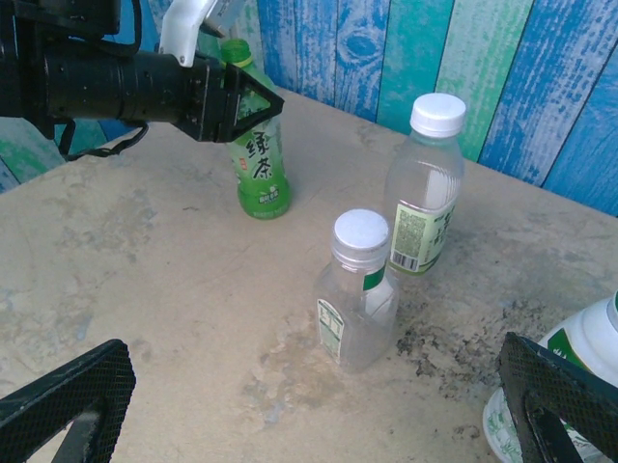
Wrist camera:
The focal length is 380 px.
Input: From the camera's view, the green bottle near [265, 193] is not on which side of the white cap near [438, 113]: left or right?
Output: right
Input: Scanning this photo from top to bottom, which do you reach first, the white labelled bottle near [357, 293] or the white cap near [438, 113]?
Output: the white cap
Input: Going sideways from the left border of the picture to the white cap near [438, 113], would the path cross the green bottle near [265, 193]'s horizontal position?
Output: yes
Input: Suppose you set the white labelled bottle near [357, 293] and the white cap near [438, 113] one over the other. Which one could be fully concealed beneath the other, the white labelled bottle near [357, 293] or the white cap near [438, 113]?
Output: the white cap
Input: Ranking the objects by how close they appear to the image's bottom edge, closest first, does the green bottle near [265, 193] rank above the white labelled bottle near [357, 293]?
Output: no
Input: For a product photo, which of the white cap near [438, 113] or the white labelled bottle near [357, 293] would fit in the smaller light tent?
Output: the white cap
